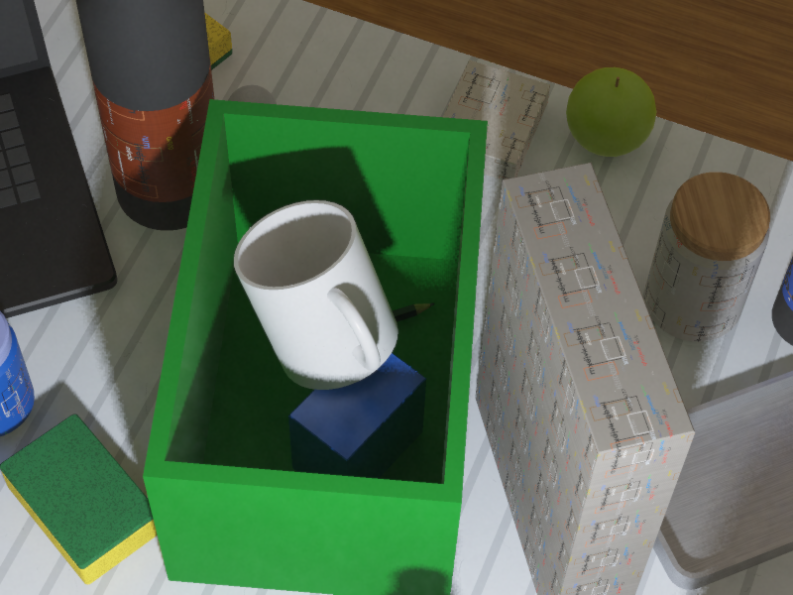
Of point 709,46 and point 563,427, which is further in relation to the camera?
point 709,46

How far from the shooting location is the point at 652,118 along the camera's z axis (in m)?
1.379

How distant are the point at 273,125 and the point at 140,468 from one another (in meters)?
0.271

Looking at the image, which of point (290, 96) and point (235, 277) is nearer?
point (235, 277)

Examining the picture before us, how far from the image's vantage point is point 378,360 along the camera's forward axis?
1.139m

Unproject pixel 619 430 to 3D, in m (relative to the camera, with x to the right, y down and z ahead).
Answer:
(0.125, 0.075, 0.959)

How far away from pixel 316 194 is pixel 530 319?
295 mm

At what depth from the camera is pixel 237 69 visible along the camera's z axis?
1.454 m

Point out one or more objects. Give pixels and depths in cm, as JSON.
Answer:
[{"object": "jar", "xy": [707, 256], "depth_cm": 122.1}]

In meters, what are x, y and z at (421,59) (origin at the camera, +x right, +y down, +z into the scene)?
(0.022, -0.205, 1.464)

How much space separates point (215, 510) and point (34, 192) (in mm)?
389

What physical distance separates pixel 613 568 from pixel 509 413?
132 millimetres

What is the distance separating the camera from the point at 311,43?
147.1 centimetres

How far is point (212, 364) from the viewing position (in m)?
1.264

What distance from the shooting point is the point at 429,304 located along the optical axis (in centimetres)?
132.3

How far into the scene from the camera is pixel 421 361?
130.4 centimetres

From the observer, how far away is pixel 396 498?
1061mm

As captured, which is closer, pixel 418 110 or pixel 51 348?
pixel 51 348
